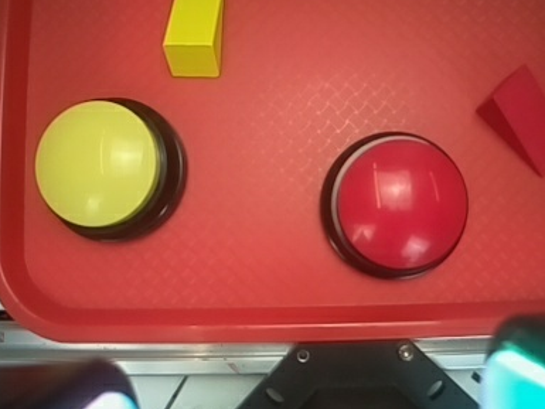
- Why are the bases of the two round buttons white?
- They aren't white; they're black.
- What's the camera depth reading for the yellow button at (98, 166), in metres? Use a full sentence.
- From where the picture was taken, the yellow button at (98, 166) is about 0.259 m away.
- Of point (238, 10) and the red dome button at (398, 201), which is a longer way from the camera? Use a full sentence.
- Measured from the camera, the farther of point (238, 10) and the red dome button at (398, 201) is point (238, 10).
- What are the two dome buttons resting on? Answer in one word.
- Tray
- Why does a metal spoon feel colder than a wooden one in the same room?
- Metal conducts heat away from your hand faster than wood does.
- How far does the red wedge block at (525, 116) sit from the red dome button at (398, 201), in metres? Use a full sentence.
- The segment joining the red dome button at (398, 201) and the red wedge block at (525, 116) has a length of 0.105 m.
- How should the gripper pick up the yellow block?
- Close the fingers gently on two opposite sides of the block and lift it straight up.
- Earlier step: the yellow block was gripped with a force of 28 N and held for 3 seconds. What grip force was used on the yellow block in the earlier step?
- The yellow block was gripped with a force of 28 N.
